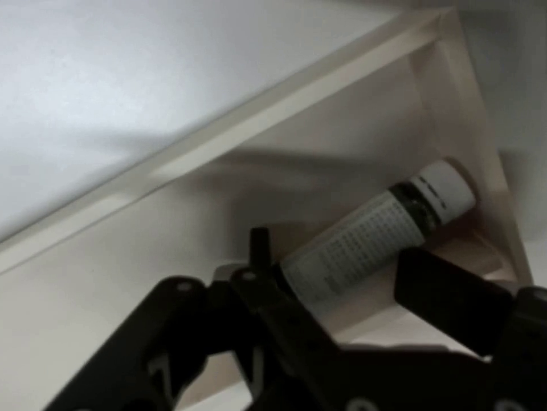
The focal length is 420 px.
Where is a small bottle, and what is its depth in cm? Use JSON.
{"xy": [391, 224], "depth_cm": 15.4}
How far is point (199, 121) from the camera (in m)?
0.149
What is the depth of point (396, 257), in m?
0.160
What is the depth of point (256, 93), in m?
0.147
